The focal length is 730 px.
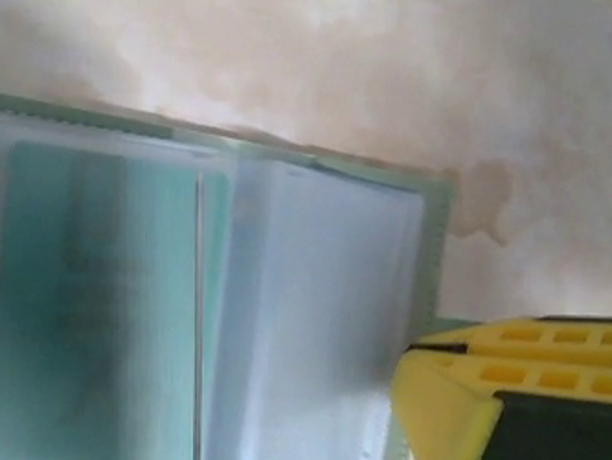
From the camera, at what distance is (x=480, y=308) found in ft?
0.841

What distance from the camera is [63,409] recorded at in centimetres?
14.0

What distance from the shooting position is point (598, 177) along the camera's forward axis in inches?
12.00

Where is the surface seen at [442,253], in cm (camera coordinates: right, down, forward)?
(4.0, 0.7, 22.7)

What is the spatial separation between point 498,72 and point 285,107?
0.094 meters

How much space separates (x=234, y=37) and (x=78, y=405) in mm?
91

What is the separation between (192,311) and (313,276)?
0.037 meters

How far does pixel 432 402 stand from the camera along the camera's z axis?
177 mm

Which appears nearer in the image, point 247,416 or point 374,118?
point 247,416

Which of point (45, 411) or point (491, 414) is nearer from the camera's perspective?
point (45, 411)

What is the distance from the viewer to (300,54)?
0.188 m

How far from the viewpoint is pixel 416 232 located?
216 mm

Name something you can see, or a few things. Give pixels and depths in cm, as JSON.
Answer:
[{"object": "teal-green card", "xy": [78, 348], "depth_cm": 14.1}]

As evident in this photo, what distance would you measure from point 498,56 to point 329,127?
80 mm

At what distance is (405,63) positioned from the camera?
0.216m

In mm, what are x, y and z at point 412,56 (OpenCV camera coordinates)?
(30, -50, 218)

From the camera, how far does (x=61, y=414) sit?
0.458ft

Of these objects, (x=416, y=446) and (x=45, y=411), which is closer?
(x=45, y=411)
